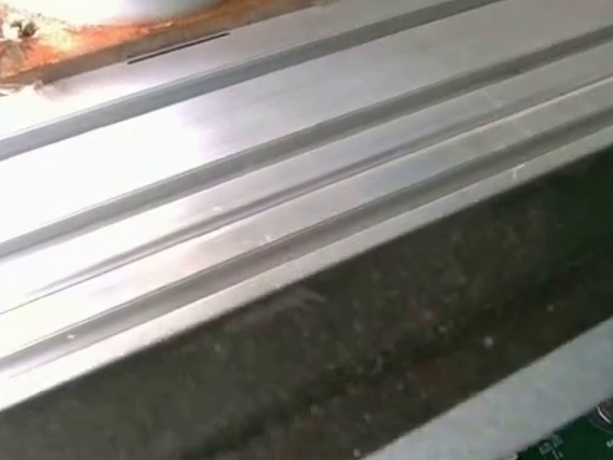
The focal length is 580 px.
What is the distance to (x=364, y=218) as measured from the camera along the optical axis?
0.775 feet

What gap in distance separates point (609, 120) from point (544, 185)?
26.0cm

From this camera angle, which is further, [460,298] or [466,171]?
[466,171]

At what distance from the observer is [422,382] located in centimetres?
4.1

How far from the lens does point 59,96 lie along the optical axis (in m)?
0.239

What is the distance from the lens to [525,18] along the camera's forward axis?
0.937 feet

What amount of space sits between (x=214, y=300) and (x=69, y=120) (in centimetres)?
9.2

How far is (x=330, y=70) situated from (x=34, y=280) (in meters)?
0.147

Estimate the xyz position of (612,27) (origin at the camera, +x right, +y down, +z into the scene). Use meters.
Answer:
(0.153, -0.102, 0.291)

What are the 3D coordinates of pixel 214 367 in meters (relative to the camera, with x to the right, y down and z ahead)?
(-0.006, 0.009, 0.039)

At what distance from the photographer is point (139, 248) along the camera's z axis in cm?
22.2

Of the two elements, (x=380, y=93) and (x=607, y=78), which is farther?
(x=607, y=78)

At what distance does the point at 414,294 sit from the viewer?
42 mm

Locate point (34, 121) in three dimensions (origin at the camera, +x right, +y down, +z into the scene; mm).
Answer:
(-105, -41, 235)

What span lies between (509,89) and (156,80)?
0.511ft

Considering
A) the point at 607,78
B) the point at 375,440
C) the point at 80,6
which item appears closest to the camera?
the point at 375,440

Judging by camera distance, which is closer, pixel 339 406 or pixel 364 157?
pixel 339 406

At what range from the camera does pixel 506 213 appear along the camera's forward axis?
0.046 metres

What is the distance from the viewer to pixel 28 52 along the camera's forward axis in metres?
0.234

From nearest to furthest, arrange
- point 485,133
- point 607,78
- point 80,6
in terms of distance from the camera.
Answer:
1. point 80,6
2. point 485,133
3. point 607,78

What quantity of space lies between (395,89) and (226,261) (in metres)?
0.108

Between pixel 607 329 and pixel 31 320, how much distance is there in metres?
0.204

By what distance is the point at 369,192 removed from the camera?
24.1 cm
